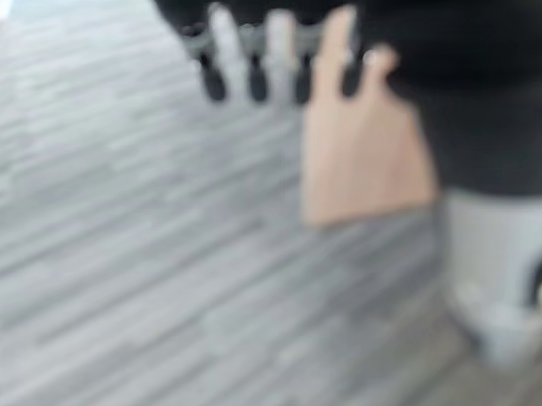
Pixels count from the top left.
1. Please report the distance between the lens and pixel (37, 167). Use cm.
79.6
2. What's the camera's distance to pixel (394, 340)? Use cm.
46.5
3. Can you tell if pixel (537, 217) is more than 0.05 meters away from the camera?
yes
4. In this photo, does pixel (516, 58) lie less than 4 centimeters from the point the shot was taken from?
no
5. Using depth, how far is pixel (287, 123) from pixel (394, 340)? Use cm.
55.0
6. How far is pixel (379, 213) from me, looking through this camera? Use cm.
60.5
